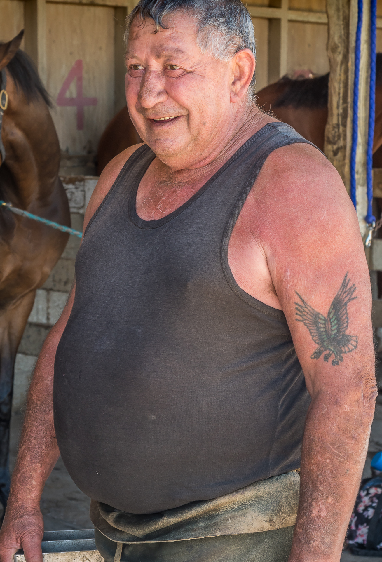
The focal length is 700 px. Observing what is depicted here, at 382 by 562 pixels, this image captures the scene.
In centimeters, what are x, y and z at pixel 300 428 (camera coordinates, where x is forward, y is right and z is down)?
(145, 23, 31)

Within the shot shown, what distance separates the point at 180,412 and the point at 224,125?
591 millimetres

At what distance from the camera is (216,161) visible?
4.80ft

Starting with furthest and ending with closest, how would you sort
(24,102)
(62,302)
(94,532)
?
(62,302), (24,102), (94,532)

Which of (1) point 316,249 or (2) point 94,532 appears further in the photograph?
(2) point 94,532

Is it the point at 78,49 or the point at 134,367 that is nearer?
the point at 134,367

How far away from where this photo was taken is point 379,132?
446cm

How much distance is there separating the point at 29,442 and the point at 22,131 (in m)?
1.92

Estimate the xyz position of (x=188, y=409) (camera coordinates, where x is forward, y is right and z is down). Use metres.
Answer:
(1.35, 0.00, 0.25)

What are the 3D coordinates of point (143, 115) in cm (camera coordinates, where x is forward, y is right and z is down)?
(149, -10, -35)

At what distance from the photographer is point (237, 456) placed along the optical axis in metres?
1.39

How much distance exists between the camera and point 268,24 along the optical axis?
5905 millimetres

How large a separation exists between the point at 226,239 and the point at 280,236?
0.10m

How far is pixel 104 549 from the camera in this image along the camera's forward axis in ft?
5.31

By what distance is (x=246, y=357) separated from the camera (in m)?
1.35

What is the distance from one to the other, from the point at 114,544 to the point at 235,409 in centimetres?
49

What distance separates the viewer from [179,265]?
132 cm

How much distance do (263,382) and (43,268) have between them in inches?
97.6

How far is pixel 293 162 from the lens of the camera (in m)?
1.32

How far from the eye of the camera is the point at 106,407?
1422 mm

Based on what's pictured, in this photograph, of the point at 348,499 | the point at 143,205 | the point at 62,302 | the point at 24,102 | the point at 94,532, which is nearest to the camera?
the point at 348,499

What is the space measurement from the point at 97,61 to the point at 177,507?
14.2 ft

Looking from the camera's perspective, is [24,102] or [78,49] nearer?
[24,102]
